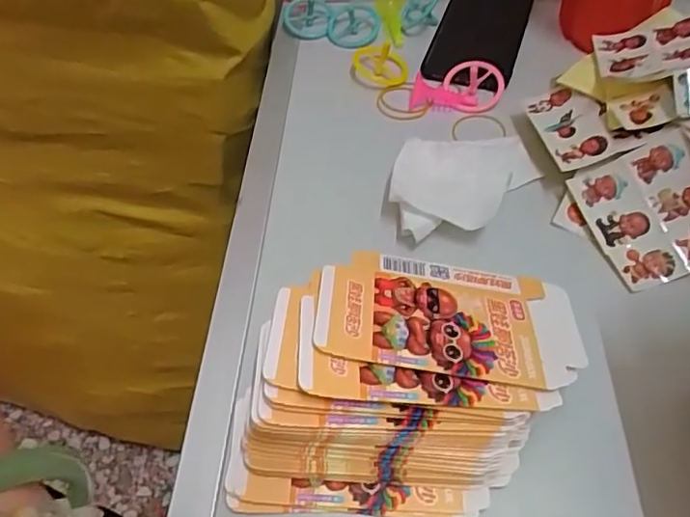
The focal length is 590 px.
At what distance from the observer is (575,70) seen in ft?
1.473

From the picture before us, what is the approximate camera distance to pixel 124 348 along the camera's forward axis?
0.827 m

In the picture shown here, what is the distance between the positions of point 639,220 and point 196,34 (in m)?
0.377

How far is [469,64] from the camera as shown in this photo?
492mm

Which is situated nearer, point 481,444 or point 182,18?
point 481,444

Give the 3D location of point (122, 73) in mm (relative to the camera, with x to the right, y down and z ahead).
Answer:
(-204, -169, 540)

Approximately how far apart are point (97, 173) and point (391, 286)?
0.436 m

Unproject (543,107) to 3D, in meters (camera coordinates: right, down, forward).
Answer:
(0.152, -0.116, 0.451)

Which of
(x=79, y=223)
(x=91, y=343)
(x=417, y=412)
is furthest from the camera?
(x=91, y=343)

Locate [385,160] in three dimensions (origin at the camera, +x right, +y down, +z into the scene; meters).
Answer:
(0.034, -0.083, 0.497)

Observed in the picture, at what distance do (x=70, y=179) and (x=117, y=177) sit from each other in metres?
0.058

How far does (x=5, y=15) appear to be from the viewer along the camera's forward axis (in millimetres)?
498

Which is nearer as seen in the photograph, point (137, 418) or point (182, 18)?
point (182, 18)

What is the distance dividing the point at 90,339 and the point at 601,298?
2.264 ft

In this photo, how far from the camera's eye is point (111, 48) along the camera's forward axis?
0.515 metres

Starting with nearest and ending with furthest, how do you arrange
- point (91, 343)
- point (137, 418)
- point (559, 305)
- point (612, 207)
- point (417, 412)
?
point (417, 412), point (559, 305), point (612, 207), point (91, 343), point (137, 418)

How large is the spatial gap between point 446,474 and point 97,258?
558mm

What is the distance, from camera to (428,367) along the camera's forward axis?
0.292 m

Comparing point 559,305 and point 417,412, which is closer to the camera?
point 417,412

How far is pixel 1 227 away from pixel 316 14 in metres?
0.468

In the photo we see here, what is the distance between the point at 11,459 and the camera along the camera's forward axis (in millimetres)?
220

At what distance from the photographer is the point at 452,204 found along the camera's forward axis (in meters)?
0.406

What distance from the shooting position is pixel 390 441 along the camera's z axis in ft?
0.956
